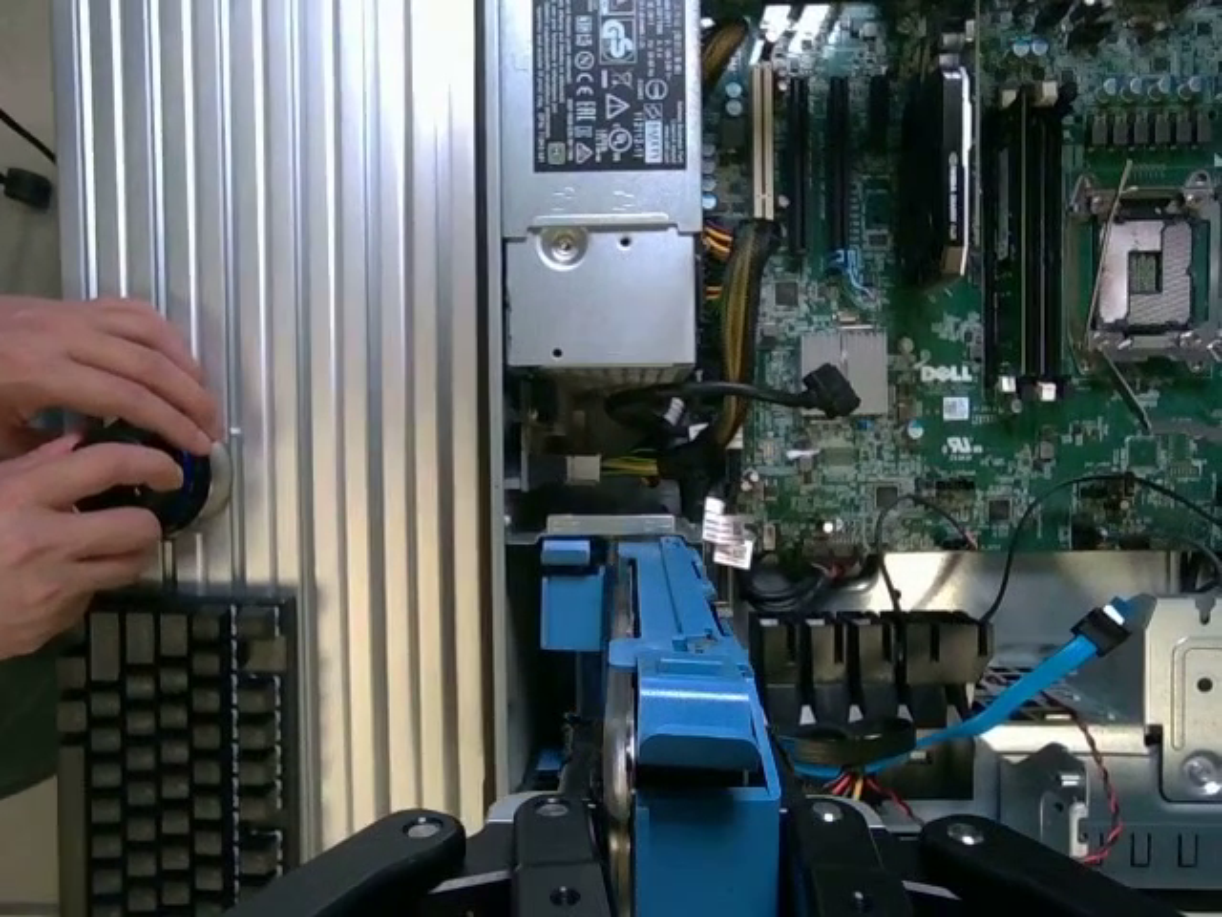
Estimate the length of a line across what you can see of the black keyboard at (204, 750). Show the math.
Physical size ≈ 12.1 cm
Opposite edges: (63, 750), (296, 750)
Size in the image = 296 − 63 = 233 px
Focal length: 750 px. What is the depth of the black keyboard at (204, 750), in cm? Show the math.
Distance = focal length × physical size / size in the image = 750 × 12.1 / 233 = 38.9 cm
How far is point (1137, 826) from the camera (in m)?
0.31
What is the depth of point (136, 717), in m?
0.40
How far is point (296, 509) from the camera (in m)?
0.43
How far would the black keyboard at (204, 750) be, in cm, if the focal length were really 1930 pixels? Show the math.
Distance = focal length × physical size / size in the image = 1930 × 12.1 / 233 = 100.2 cm
